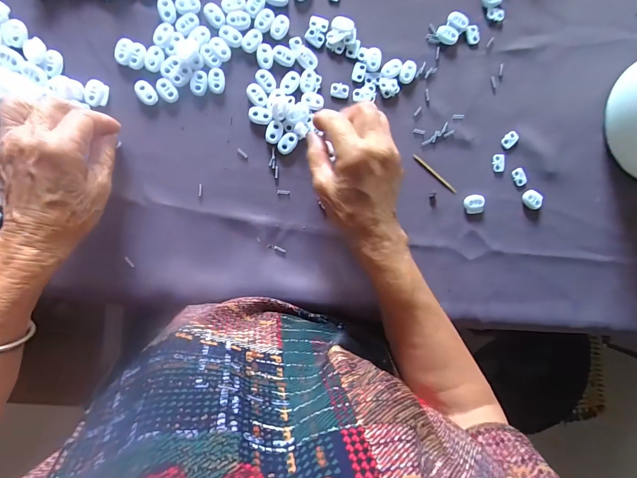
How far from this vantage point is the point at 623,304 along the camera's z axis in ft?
1.293

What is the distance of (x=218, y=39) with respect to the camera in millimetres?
329

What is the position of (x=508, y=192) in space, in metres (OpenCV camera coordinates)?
(0.207, -0.050, 0.386)

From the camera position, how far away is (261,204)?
13.68 inches

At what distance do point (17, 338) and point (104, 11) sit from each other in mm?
286

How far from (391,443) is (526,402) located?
764mm

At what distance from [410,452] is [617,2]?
1.671ft

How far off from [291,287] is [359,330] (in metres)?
0.100

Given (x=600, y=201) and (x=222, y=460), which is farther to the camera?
(x=600, y=201)

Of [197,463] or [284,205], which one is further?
[284,205]

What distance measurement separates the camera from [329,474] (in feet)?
0.566

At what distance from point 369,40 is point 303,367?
0.315m

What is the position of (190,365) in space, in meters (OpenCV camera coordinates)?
(-0.084, 0.083, 0.229)

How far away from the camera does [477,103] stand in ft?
1.243

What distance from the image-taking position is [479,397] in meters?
0.297

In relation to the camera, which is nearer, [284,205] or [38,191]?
[38,191]

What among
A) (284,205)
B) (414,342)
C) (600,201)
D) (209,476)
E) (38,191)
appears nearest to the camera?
(209,476)

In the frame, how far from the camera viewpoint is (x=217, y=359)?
0.243 m

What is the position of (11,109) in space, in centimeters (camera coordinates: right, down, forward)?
(-22.6, -9.5, 25.7)

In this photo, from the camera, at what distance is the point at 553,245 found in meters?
0.383

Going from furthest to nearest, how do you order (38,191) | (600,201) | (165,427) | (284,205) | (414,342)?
(600,201) → (284,205) → (414,342) → (38,191) → (165,427)

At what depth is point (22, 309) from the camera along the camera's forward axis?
25.2cm

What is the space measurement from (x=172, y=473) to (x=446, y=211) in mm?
327
